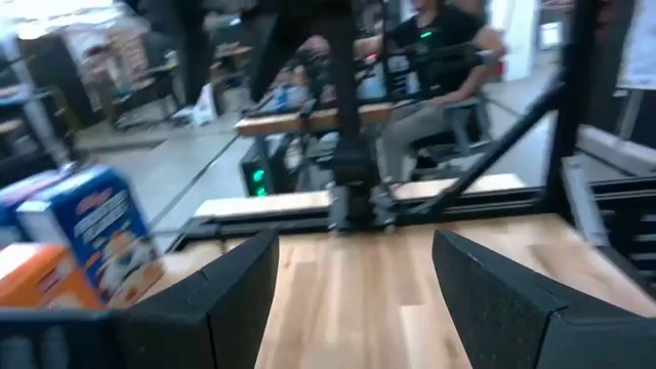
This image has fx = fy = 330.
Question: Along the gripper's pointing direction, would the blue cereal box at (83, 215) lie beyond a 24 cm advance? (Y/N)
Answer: N.

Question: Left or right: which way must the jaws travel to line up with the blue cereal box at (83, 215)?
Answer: My answer: left.

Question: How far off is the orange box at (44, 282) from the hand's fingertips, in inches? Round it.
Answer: The gap is 7 in.

